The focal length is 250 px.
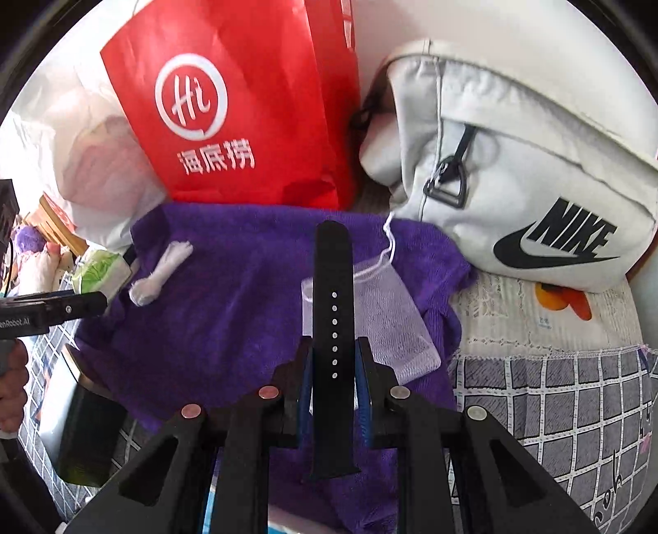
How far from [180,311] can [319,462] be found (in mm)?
184

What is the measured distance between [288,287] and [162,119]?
0.21 m

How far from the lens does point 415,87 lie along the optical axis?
0.13 m

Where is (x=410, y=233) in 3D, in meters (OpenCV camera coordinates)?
(0.058, -0.035, 0.186)

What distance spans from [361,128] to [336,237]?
15.6 cm

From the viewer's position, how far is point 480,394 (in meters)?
0.14

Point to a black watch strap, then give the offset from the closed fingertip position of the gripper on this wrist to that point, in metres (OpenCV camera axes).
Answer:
(332,288), offset (-0.002, -0.033, -0.018)

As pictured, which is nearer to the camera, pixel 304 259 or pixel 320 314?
pixel 320 314

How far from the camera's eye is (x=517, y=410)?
128mm

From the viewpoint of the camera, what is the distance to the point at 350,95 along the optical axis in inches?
7.16

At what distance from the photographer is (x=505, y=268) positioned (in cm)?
18.0

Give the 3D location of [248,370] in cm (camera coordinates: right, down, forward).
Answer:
(-6.3, 6.7, 17.0)

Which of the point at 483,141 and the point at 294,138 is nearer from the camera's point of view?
the point at 483,141

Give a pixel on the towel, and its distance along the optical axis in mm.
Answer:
[230, 296], 209 mm

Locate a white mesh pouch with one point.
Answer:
(391, 321)

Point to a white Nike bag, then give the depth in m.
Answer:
(527, 164), 0.120 m

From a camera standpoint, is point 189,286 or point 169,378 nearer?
point 169,378

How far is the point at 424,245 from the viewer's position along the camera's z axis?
17.8 centimetres

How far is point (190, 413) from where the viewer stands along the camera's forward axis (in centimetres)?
5.9

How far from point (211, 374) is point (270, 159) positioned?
0.18m

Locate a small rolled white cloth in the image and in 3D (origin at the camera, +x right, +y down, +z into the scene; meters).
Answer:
[161, 273], at (-0.180, -0.006, 0.218)

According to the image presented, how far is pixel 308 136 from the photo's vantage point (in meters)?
0.17
